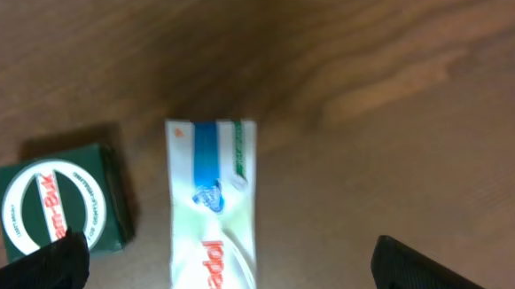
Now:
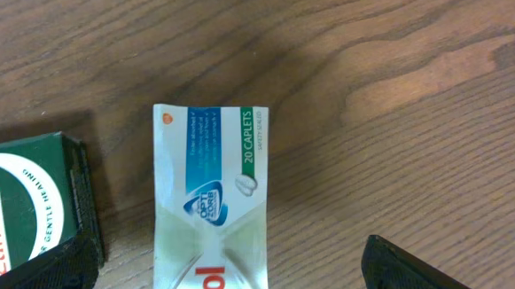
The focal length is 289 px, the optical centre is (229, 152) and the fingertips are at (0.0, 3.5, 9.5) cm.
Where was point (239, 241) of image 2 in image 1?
[234, 223]
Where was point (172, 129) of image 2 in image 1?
[182, 141]
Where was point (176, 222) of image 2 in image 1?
[187, 209]
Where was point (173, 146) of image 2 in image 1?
[183, 154]
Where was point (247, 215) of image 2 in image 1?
[240, 204]
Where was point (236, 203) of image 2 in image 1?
[231, 195]
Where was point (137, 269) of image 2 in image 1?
[159, 243]
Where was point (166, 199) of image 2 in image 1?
[178, 193]
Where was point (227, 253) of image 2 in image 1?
[225, 232]
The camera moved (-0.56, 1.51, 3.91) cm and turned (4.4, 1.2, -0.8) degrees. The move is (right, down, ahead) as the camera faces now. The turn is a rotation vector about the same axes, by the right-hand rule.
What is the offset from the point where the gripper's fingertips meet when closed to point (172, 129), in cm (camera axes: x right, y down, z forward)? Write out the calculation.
Match in image 1: (182, 141)
Lens distortion: small
Without the rotation = (182, 141) rotated by (-4.4, -1.2, 0.8) degrees = (176, 163)
Parallax in y = 163 - 129 = 34 px
Pixels from centre = 163 - 152 = 11 px
Depth = (focal length * move down - pixels from centre * move ahead) / parallax = (289 * 1.51 - 11 * 3.91) / 34 = (436.39 - 43.01) / 34 = 393.38 / 34 = 11.6 cm
Right of the camera = (x - centre x) * depth / focal length = (172 - 229) * 11.6 / 289 = -2.3 cm
Down from the camera = (y - centre y) * depth / focal length = (129 - 152) * 11.6 / 289 = -0.9 cm
Offset = (right, down, depth) - fingertips = (-2.3, -0.9, 11.6) - (0.0, 3.5, 9.5) = (-2.3, -4.4, 2.1) cm
Would the fingertips close on that exact spot? no
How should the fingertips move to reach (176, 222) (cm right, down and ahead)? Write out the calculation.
Match in image 1: (187, 209)
Lens distortion: small
Without the rotation = (187, 209) rotated by (-4.4, -1.2, 0.8) degrees = (179, 232)
Parallax in y = 232 - 222 = 10 px
Pixels from centre = 232 - 152 = 80 px
Depth = (focal length * move down - pixels from centre * move ahead) / parallax = (289 * 1.51 - 80 * 3.91) / 10 = (436.39 - 312.8) / 10 = 123.59 / 10 = 12.4 cm
Right of the camera = (x - centre x) * depth / focal length = (176 - 229) * 12.4 / 289 = -2.3 cm
Down from the camera = (y - centre y) * depth / focal length = (222 - 152) * 12.4 / 289 = 3.0 cm
Offset = (right, down, depth) - fingertips = (-2.3, 3.0, 12.4) - (0.0, 3.5, 9.5) = (-2.3, -0.5, 2.9) cm
Would the fingertips close on that exact spot? no
